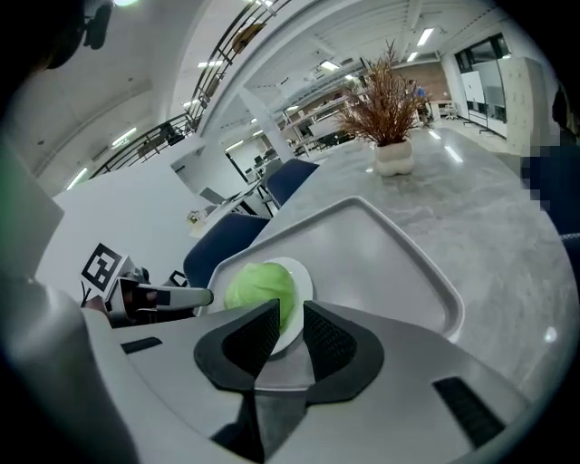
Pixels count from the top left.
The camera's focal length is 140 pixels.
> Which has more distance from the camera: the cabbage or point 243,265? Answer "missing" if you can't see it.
Point 243,265.
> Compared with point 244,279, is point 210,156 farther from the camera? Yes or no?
Yes.
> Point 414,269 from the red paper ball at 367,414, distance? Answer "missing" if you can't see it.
missing
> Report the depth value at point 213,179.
4.649 m.
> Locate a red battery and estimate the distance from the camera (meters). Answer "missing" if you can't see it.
missing
